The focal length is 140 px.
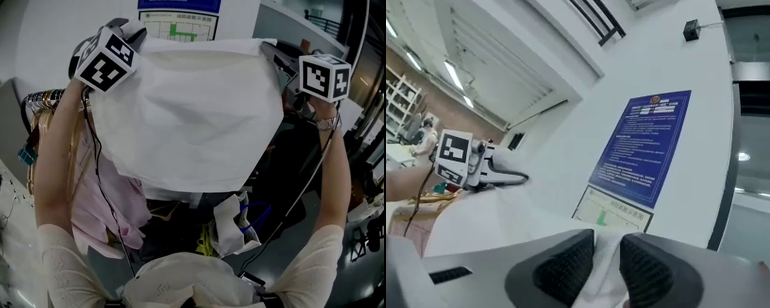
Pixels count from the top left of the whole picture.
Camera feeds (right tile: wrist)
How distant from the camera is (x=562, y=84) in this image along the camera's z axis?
46.48 inches

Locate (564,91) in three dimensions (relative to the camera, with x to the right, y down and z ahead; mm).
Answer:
(-141, -576, 1272)

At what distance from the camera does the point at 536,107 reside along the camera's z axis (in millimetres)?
2453

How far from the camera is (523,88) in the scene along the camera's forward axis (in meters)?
2.25

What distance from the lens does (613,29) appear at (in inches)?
59.27

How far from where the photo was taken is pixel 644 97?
587mm

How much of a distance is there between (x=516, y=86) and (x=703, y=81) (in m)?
2.58

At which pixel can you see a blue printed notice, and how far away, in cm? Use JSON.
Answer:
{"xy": [643, 147], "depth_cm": 45.1}

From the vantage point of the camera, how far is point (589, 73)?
1.21 metres

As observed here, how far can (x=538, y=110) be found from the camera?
2.27 metres

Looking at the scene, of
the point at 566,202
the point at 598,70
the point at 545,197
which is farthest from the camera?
the point at 598,70

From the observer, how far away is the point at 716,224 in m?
0.20

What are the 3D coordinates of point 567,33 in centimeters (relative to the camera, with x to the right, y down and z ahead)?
(-12.0, -96.7, 97.4)

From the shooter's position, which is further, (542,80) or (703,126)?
(542,80)

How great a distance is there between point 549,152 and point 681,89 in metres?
0.94

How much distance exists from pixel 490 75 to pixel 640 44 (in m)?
2.56

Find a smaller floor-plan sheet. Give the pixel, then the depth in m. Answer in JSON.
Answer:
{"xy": [615, 210], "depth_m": 0.411}

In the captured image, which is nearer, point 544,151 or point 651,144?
point 651,144

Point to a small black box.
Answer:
[690,31]

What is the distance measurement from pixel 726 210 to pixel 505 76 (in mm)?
2823
